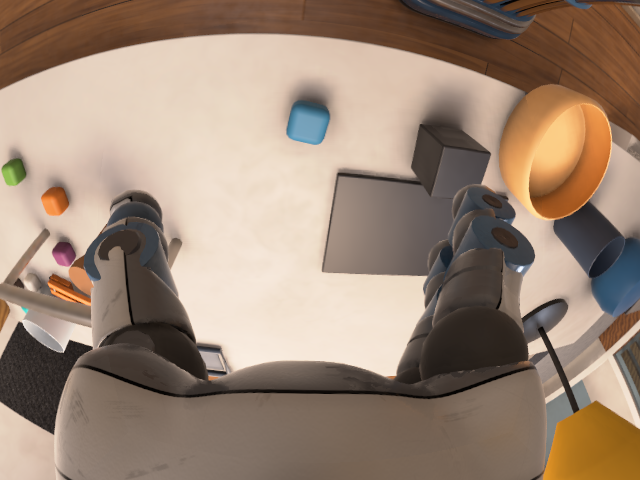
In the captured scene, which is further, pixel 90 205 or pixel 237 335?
pixel 237 335

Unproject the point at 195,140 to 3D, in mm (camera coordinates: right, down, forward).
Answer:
(-123, -98, 251)

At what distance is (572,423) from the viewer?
0.305 metres

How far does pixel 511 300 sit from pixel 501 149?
274mm

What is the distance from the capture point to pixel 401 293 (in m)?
0.412

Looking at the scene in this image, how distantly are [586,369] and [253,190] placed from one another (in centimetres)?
252.9

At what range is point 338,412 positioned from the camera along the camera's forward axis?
0.030 meters

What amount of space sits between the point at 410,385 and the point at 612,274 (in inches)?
27.06

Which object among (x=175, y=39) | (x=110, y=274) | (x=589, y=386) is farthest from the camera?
(x=589, y=386)

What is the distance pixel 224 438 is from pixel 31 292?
391 millimetres

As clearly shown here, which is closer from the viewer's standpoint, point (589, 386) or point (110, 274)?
point (110, 274)

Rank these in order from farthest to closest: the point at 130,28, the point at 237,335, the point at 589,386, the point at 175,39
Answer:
the point at 589,386
the point at 130,28
the point at 237,335
the point at 175,39

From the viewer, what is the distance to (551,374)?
1.596 m

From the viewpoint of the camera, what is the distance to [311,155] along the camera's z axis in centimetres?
26.9

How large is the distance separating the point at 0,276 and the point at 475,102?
100.0 cm

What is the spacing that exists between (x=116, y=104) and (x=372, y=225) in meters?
0.311

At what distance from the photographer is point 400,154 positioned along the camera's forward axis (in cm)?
27.0

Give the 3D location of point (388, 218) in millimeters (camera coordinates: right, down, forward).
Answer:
(77, -24, 311)

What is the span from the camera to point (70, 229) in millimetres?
309

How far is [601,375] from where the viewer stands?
124.0 centimetres

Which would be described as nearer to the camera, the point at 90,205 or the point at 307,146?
the point at 307,146

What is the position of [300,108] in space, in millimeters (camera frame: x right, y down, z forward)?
(-16, -106, 212)

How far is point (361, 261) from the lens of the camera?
1.158 feet
